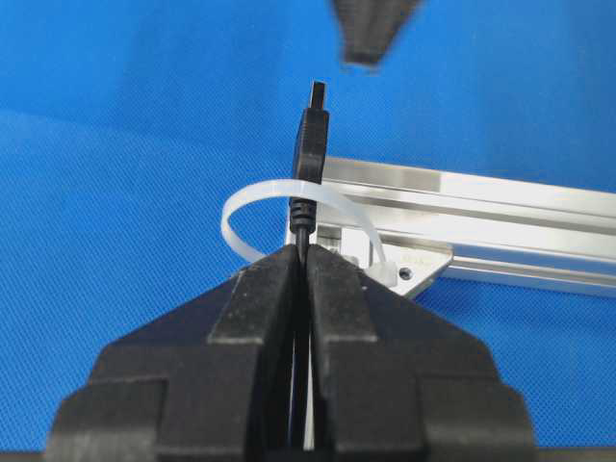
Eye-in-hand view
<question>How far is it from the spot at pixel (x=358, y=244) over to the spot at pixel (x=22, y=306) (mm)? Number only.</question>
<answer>116</answer>
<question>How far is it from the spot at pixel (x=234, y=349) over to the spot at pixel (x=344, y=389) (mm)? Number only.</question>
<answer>15</answer>
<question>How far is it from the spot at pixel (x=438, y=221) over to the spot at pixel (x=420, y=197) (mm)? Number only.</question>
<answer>11</answer>
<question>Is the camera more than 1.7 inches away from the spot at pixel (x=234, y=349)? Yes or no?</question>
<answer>Yes.</answer>
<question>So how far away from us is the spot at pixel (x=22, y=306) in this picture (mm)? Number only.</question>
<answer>213</answer>
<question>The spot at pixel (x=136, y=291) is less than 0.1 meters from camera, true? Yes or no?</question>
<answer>No.</answer>
